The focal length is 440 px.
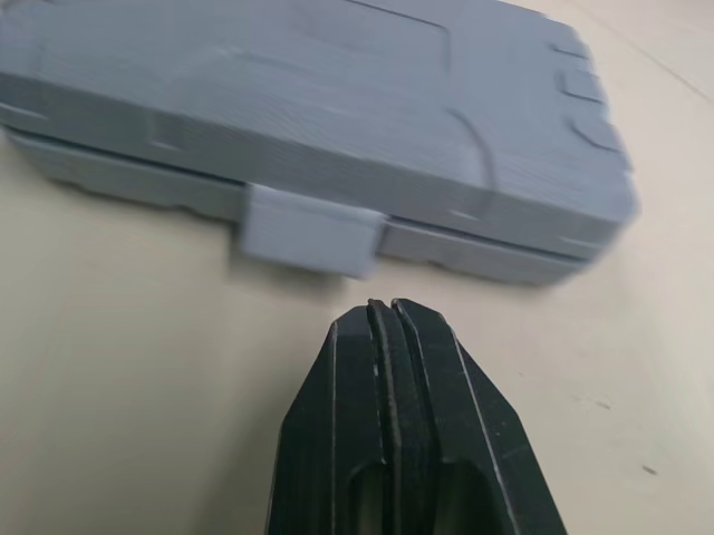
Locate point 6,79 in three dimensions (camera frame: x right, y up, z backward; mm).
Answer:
(-84, 45, -102)

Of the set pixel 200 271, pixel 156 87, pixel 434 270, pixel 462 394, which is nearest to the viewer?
pixel 462 394

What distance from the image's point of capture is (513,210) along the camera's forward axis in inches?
4.76

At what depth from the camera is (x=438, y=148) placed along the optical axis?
0.117 meters

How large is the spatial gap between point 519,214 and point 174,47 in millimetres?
103

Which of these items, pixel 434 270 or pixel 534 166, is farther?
pixel 434 270

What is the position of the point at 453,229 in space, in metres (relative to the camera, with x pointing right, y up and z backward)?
(0.028, 0.012, -0.129)

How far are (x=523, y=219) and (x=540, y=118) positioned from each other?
3.7 centimetres

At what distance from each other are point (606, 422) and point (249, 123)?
139mm

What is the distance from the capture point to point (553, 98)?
0.146 meters

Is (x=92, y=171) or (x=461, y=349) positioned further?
(x=92, y=171)

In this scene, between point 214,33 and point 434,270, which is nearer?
point 214,33

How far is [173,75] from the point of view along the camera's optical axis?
0.109 metres

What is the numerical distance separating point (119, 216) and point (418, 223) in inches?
3.55

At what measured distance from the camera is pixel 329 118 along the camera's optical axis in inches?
4.41

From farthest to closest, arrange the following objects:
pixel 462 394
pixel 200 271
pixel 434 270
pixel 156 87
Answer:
pixel 434 270
pixel 200 271
pixel 156 87
pixel 462 394

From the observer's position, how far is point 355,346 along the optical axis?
72mm

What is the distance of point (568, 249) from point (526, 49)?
0.081m

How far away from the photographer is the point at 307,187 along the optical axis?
11.7 cm

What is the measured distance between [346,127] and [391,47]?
0.143ft

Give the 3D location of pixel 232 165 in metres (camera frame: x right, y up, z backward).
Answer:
(-0.033, 0.027, -0.114)

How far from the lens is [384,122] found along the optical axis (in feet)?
0.381

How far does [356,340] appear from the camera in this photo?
0.073 meters
